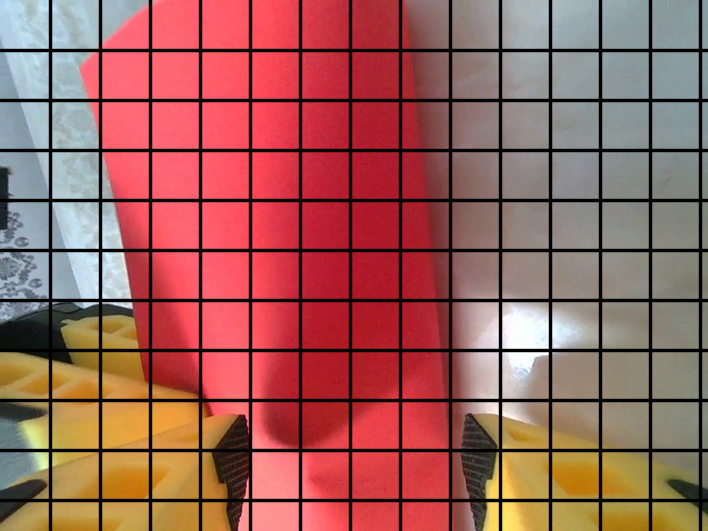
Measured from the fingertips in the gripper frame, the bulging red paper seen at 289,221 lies 15 millimeters left, 40 millimeters up and 22 millimeters forward.
